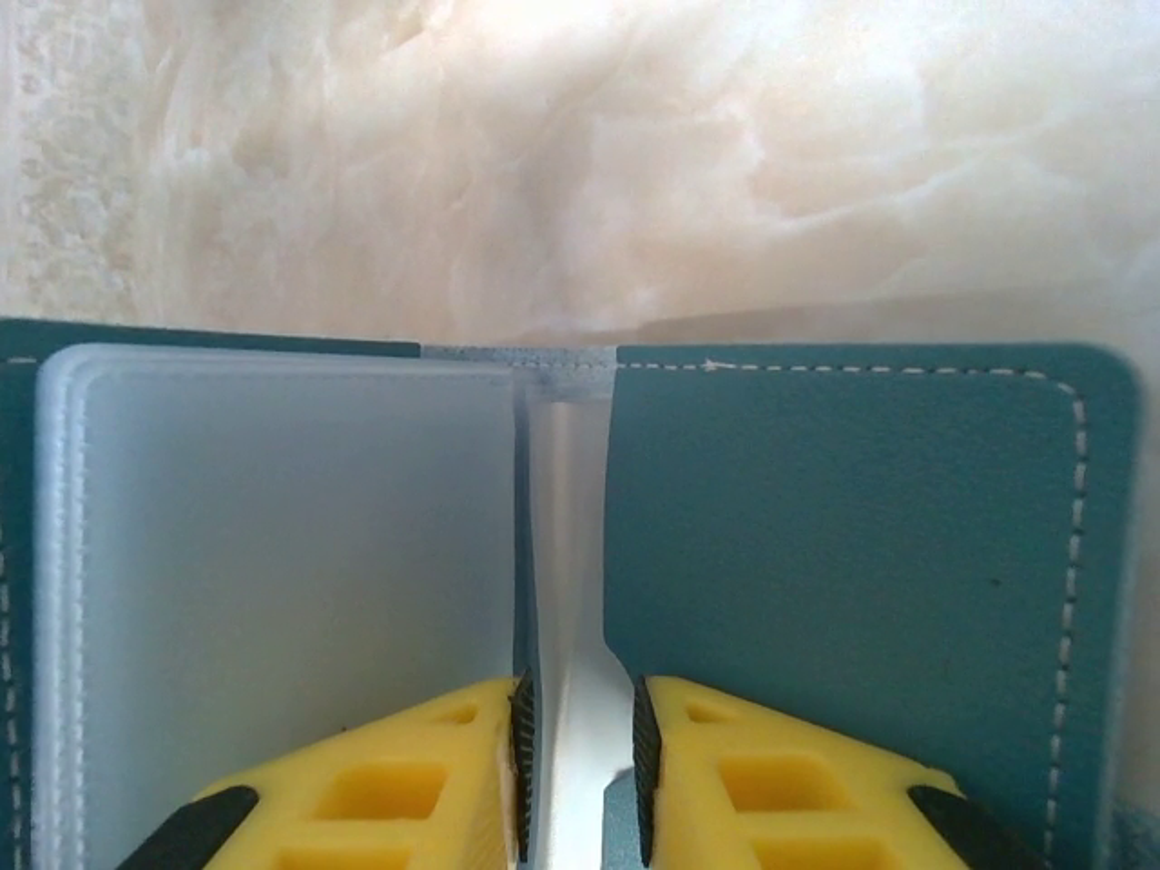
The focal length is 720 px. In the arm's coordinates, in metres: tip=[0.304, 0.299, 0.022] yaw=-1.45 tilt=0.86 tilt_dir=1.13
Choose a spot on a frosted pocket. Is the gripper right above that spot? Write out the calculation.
Frosted pocket: pixel (274, 579)
Spot straight below the gripper: (634, 690)
Gap right in the image: about -0.016 m
Gap up in the image: about 0.021 m
Image right, in the arm's axes = (cos(yaw), sin(yaw)) = (cos(-1.45), sin(-1.45)) = (0.121, -0.993)
Image up, in the arm's axes = (-sin(yaw), cos(yaw)) = (0.993, 0.121)
Move = gap right * image right + gap up * image up = -0.016 * (0.121, -0.993) + 0.021 * (0.993, 0.121) = (0.019, 0.018) m
Target = tip + move = (0.304, 0.299) + (0.019, 0.018) = (0.323, 0.317) m
Length of the move = sqrt(0.019^2 + 0.018^2) = 0.026 m
Lined up (within 0.02 m)? 0.026 >= 0.02, so no
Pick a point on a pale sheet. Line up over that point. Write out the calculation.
Pale sheet: pixel (575, 546)
Spot straight below the gripper: (634, 690)
Gap right in the image: about -0.012 m
Gap up in the image: about 0.020 m
Image right, in the arm's axes = (cos(yaw), sin(yaw)) = (cos(-1.45), sin(-1.45)) = (0.121, -0.993)
Image up, in the arm's axes = (-sin(yaw), cos(yaw)) = (0.993, 0.121)
Move = gap right * image right + gap up * image up = -0.012 * (0.121, -0.993) + 0.020 * (0.993, 0.121) = (0.018, 0.014) m
Target = tip + move = (0.304, 0.299) + (0.018, 0.014) = (0.322, 0.313) m
Length of the move = sqrt(0.018^2 + 0.014^2) = 0.023 m
Lined up already (within 0.02 m)? 0.023 >= 0.02, so no
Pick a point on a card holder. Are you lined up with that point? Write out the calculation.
Card holder: pixel (854, 597)
Spot straight below the gripper: (634, 690)
Gap right in the image: about 0.033 m
Gap up in the image: about 0.019 m
Image right, in the arm's axes = (cos(yaw), sin(yaw)) = (cos(-1.45), sin(-1.45)) = (0.121, -0.993)
Image up, in the arm's axes = (-sin(yaw), cos(yaw)) = (0.993, 0.121)
Move = gap right * image right + gap up * image up = 0.033 * (0.121, -0.993) + 0.019 * (0.993, 0.121) = (0.023, -0.030) m
Target = tip + move = (0.304, 0.299) + (0.023, -0.030) = (0.327, 0.269) m
Length of the move = sqrt(0.023^2 + (-0.030)^2) = 0.038 m
Lined up (within 0.02 m)? 0.038 >= 0.02, so no
